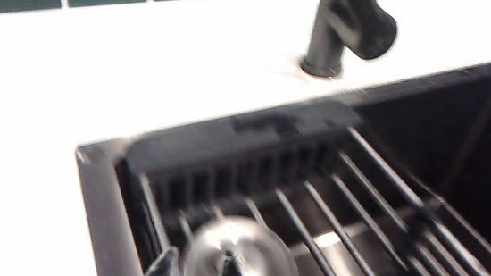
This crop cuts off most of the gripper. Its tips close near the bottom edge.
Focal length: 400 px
How far in the gripper's pointing direction does the faucet lie beyond the fingertips? [inches] Leave out the unit. Answer: 11.1
Where's the faucet relative to the claw, left or right? Answer: right
